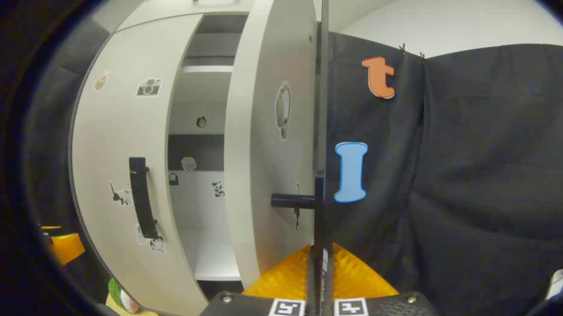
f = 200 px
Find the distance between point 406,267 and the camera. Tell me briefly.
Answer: Somewhere near 83.1 cm.
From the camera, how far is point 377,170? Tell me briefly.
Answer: Somewhere near 82.6 cm.
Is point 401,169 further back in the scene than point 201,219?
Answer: Yes
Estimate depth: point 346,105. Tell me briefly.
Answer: Estimated at 81.1 cm.
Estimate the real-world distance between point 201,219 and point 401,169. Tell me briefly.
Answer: About 89.6 cm.
